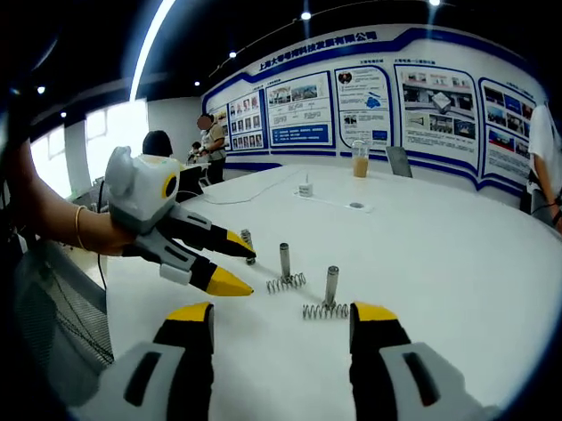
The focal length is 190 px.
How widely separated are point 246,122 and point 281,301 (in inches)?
140.43

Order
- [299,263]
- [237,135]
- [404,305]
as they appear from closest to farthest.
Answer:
[404,305] < [299,263] < [237,135]

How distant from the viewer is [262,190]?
705 millimetres

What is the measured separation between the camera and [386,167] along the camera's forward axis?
189.1 cm

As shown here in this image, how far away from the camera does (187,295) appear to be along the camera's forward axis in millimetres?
221

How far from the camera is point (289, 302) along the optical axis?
0.210 metres

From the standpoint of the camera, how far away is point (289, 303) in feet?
0.681

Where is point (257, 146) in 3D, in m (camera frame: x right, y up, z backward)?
(-0.421, 1.168, -3.254)

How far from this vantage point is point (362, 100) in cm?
175.7

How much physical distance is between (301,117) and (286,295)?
104.10 inches

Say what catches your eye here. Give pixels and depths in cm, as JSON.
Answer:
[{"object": "spring", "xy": [324, 310], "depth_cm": 19.0}, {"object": "pin", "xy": [331, 285], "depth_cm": 18.0}]

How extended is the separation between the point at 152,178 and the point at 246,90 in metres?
3.602

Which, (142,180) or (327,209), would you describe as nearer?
(142,180)

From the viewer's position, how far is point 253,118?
3066mm

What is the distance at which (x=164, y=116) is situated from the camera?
3.582 meters

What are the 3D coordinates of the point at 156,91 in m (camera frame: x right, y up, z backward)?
(-3.061, 2.972, -3.135)

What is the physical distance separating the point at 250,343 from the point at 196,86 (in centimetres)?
548.0
